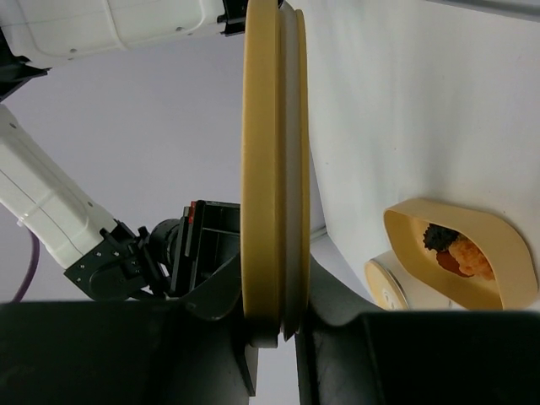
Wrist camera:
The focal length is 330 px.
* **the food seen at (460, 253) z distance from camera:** 31 centimetres
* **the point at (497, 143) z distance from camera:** 27 centimetres
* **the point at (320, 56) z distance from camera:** 54 centimetres
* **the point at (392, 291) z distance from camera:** 45 centimetres
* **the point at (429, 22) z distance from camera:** 29 centimetres
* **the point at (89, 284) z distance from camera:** 35 centimetres
